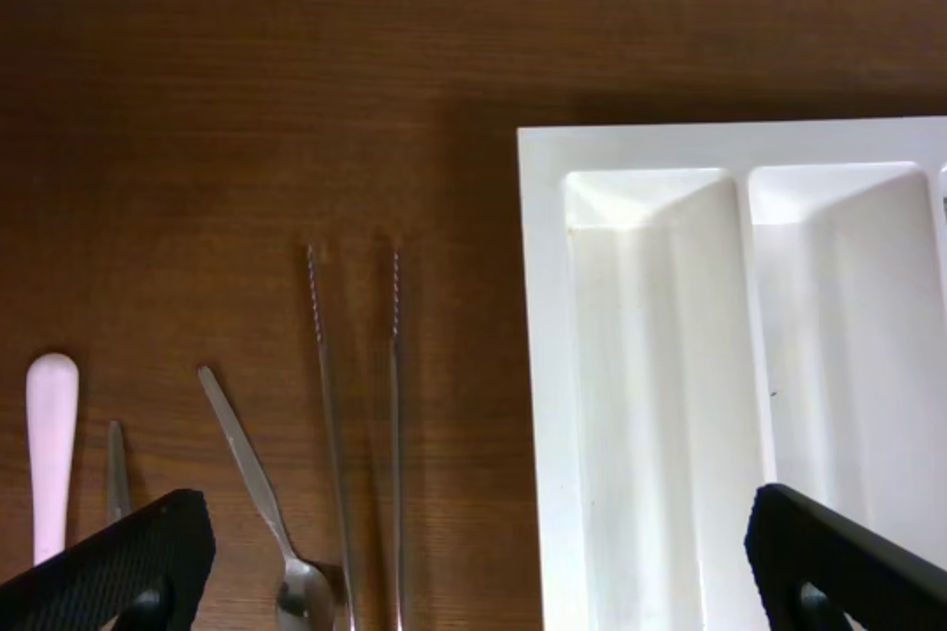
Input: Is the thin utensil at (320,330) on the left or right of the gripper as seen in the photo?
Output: left
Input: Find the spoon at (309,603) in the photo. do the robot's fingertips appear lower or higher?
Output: higher
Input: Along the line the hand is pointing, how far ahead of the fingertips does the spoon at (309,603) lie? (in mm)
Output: 102
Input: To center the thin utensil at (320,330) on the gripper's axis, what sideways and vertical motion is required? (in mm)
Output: 78 left; 54 down
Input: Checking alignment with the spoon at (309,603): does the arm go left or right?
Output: left
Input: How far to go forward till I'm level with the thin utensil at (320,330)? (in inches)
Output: 6.7
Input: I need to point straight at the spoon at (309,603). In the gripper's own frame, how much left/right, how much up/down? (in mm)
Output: 78 left; 157 down
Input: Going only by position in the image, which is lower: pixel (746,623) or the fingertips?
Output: pixel (746,623)
